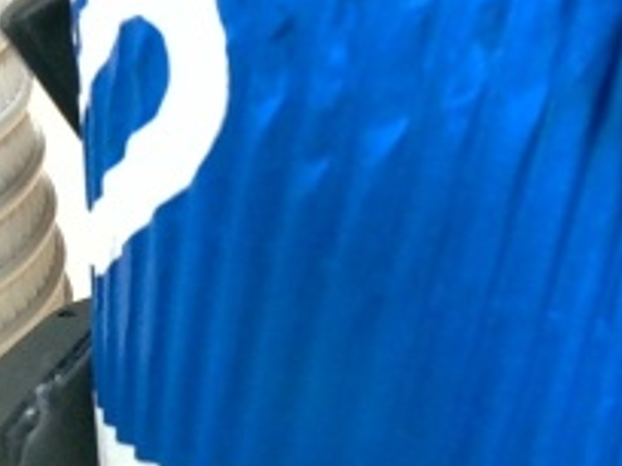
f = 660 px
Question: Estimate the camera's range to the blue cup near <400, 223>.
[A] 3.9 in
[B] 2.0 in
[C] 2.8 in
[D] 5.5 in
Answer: B

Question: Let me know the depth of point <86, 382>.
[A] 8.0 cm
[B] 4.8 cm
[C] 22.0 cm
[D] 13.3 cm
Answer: A

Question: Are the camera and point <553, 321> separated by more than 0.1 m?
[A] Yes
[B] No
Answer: B

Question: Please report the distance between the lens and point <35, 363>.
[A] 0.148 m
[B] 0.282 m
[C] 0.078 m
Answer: C

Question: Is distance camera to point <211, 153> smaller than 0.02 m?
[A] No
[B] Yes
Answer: A

